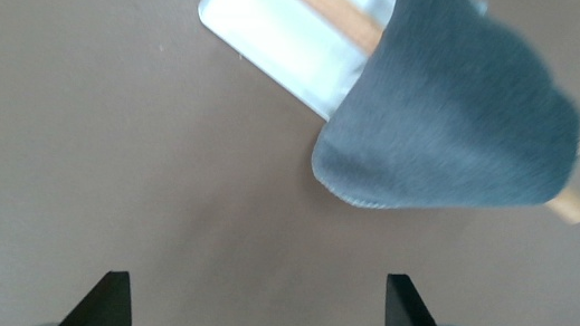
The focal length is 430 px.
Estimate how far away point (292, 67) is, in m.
0.319
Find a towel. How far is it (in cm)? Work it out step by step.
Pixel: (453, 120)
Opposite edges: (370, 57), (578, 147)
Span in pixels = √((578 − 370)² + (147 − 57)²) = 227 px
Actual span ≈ 9.8 cm
Distance from the camera = focal length × actual span / span in pixels = 430 × 9.8 / 227 = 18.6 cm
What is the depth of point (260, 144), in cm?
32.4
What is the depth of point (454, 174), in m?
0.202
